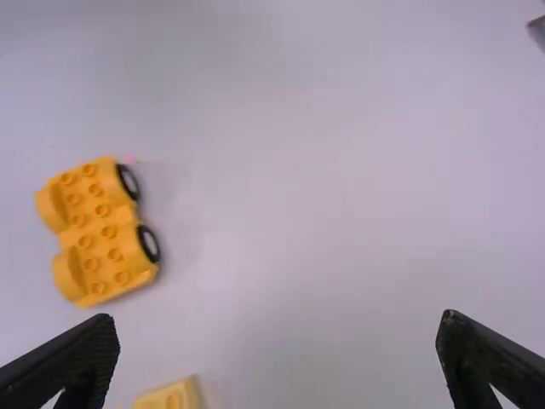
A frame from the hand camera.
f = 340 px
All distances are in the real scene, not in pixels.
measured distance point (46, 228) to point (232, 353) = 16.0 centimetres
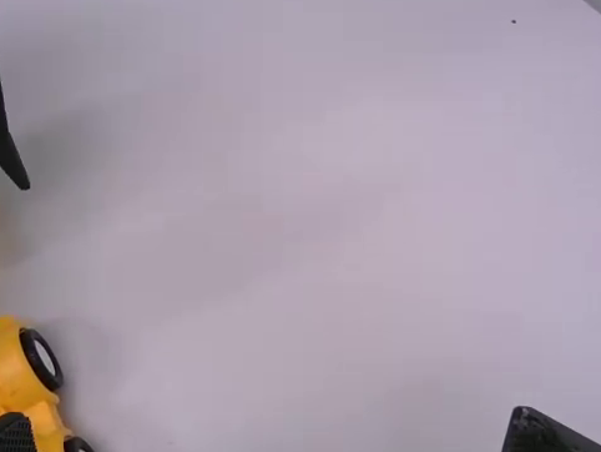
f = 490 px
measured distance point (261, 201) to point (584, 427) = 16.8 centimetres
